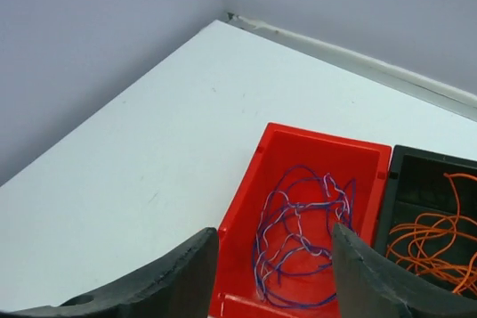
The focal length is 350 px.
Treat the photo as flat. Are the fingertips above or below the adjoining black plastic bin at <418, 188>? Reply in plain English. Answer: In the photo, the fingertips are below the adjoining black plastic bin at <418, 188>.
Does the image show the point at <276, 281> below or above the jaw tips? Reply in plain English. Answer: The point at <276, 281> appears below the jaw tips in the image.
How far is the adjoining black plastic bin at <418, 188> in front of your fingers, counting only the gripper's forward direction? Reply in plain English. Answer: Approximately 13.2 cm.
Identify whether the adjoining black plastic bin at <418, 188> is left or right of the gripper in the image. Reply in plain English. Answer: Right.
